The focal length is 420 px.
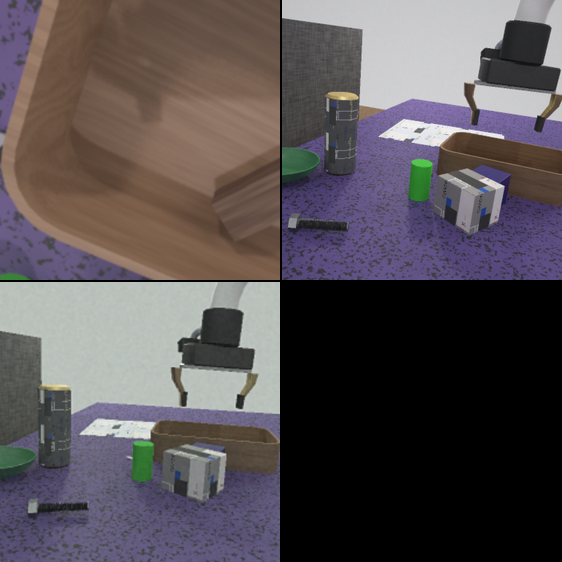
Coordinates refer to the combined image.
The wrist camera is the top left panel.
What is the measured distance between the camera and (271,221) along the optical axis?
0.189m

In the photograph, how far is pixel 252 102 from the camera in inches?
7.61

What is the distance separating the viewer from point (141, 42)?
0.200 metres

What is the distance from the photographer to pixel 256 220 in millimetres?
191

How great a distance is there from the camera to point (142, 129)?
0.211m
